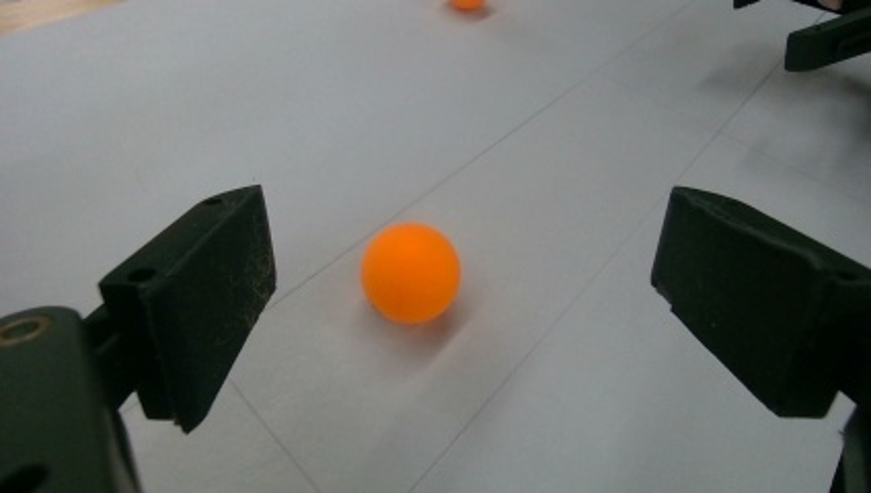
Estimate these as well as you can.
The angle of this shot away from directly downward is 38 deg.
